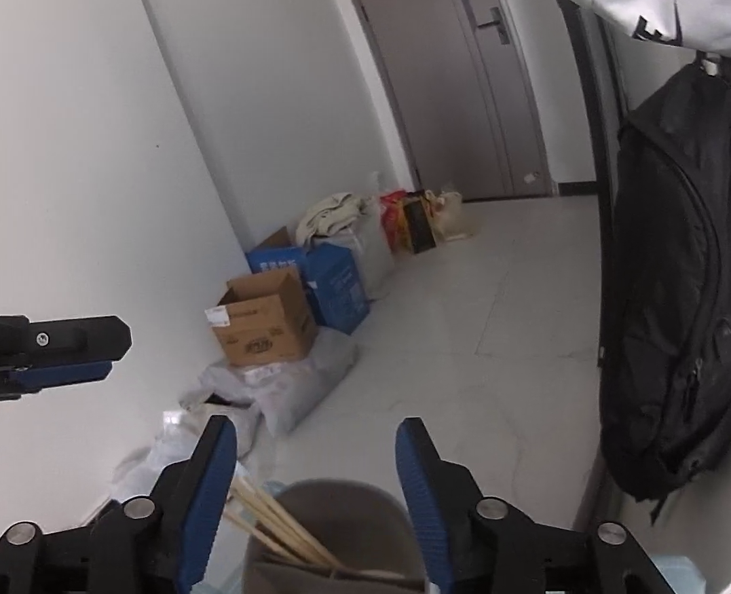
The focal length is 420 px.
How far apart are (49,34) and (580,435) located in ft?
5.542

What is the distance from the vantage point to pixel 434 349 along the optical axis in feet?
4.192

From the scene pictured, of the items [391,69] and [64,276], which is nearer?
[64,276]

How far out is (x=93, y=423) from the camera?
0.890 metres

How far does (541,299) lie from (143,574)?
1.452m

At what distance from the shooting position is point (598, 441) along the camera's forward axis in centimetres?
79.5

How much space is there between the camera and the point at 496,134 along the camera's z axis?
2172 mm

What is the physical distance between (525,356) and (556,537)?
1.142 m

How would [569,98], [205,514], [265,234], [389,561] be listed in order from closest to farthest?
[205,514] < [389,561] < [265,234] < [569,98]

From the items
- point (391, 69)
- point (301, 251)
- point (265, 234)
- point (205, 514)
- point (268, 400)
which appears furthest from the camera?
point (391, 69)

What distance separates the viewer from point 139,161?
3.375 ft

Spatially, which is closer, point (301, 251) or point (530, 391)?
point (530, 391)

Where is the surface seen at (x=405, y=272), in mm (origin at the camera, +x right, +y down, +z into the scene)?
(174, -106, 1809)

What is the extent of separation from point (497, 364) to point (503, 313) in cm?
26.6

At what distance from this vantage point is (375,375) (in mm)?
1243

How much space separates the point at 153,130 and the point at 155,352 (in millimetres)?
665

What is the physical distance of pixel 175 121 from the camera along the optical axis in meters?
1.128

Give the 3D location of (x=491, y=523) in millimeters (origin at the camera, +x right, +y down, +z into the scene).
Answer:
(27, 45, 73)

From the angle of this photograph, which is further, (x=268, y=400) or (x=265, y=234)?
(x=265, y=234)

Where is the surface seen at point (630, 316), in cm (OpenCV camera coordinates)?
(24.8, 1.5, 33.4)

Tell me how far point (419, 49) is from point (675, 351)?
2291 mm

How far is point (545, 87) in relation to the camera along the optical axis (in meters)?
1.883

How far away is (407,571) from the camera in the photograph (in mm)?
179
